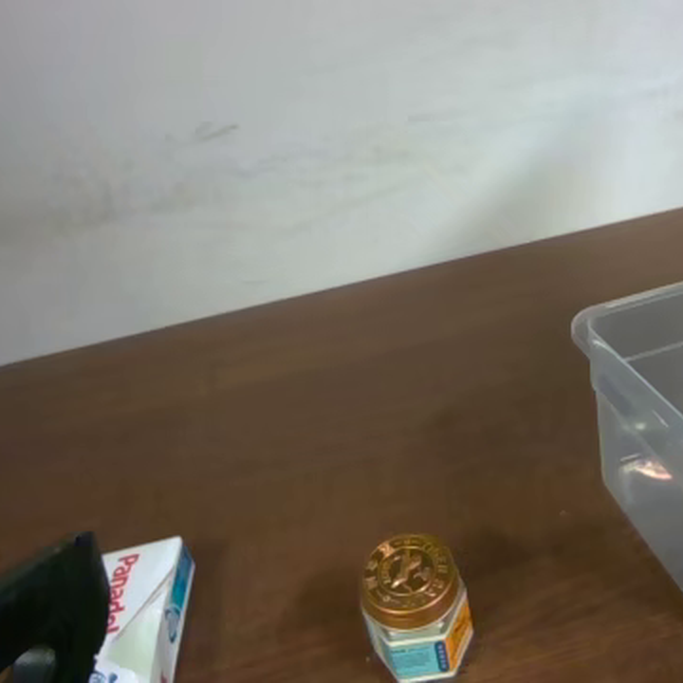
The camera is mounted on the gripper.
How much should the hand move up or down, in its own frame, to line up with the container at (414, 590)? down: 0.12 m
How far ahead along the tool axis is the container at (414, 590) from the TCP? 0.10 m
